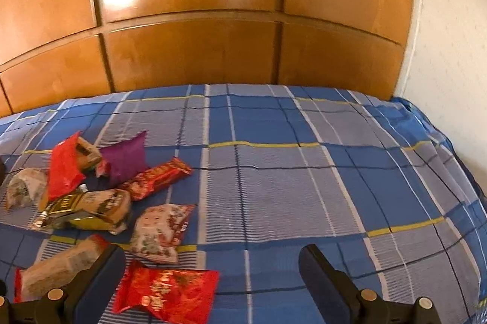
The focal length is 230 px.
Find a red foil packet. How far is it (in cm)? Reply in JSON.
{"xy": [172, 293], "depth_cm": 15.9}
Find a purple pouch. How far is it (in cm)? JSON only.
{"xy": [125, 156], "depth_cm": 23.3}
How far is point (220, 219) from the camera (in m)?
0.226
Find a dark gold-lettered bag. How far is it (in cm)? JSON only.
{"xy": [89, 209], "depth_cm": 19.3}
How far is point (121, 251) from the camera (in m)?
0.104
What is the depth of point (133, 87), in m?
0.493
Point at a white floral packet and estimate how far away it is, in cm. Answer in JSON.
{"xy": [160, 231], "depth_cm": 18.7}
